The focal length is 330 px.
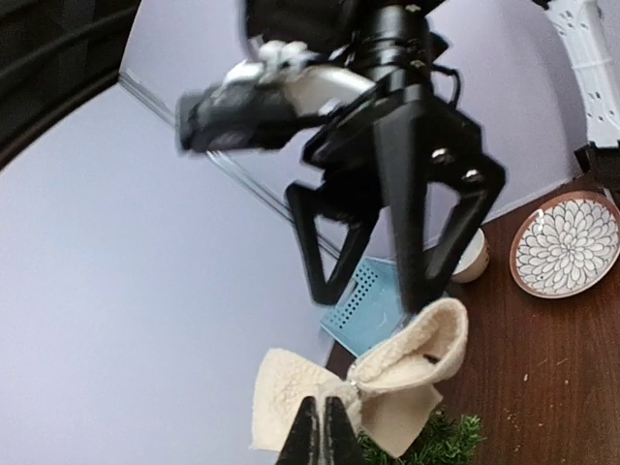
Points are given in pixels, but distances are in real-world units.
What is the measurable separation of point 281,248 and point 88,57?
107.49 inches

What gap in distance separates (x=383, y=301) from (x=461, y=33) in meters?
0.618

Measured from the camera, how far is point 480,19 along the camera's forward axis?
429 mm

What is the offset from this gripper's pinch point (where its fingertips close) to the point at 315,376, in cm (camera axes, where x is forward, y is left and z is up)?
(2.1, 0.2, 0.4)

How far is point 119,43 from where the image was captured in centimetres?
221.9

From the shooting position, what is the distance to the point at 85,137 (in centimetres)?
67.3

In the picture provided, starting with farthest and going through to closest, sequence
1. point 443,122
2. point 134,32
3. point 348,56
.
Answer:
point 134,32
point 348,56
point 443,122

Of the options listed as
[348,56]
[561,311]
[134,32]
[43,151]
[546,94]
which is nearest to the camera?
[348,56]

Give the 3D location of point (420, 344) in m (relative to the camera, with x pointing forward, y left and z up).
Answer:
(0.103, -0.035, -0.034)

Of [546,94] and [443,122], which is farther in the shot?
[546,94]

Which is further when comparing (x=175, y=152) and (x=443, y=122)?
(x=175, y=152)

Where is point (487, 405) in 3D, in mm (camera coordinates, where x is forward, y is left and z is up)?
(389, -245, -235)

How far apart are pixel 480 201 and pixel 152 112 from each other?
3.126ft

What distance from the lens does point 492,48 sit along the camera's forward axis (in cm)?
45.8

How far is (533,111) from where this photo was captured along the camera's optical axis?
1.647ft

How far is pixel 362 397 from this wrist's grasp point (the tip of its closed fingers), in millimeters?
18

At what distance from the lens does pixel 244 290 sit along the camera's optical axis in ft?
2.599

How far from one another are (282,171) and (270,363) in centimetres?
77.9

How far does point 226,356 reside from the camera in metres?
0.697

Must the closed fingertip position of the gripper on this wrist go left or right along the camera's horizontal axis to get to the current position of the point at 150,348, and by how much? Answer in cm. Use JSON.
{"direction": "left", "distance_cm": 35.9}

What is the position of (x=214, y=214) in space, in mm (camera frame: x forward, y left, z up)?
(823, 272, 74)

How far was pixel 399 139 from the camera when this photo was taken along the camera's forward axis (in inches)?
4.63

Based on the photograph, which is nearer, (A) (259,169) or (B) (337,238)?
(A) (259,169)

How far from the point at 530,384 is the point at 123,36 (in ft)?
11.588

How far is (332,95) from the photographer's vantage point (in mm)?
146

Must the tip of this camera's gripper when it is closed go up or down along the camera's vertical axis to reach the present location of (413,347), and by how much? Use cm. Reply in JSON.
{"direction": "up", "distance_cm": 1.8}

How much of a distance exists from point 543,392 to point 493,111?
503 millimetres
